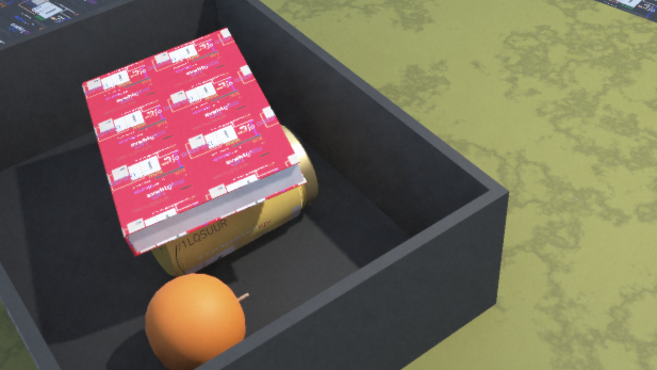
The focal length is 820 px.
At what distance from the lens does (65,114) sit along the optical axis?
776 mm

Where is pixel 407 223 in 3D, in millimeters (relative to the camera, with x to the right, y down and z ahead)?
(65, 31, 672)

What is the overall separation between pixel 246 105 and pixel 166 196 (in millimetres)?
99

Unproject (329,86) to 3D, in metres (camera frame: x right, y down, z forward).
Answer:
(0.001, -0.081, 0.679)

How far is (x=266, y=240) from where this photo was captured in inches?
27.02

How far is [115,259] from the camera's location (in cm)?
68.2

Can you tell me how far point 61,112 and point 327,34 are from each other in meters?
0.298

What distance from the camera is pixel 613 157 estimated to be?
28.98 inches

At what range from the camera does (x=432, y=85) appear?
2.720ft

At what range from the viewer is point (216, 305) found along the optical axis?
1.836 feet

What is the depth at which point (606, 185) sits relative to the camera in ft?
2.334

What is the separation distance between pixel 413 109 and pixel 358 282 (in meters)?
0.340

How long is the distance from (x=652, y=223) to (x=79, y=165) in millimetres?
511

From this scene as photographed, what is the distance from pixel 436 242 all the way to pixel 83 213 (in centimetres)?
34.4

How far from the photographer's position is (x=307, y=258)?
66.9 cm

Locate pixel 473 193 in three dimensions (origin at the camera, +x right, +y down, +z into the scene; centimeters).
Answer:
(10.0, 0.6, 56.6)

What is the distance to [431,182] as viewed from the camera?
608mm
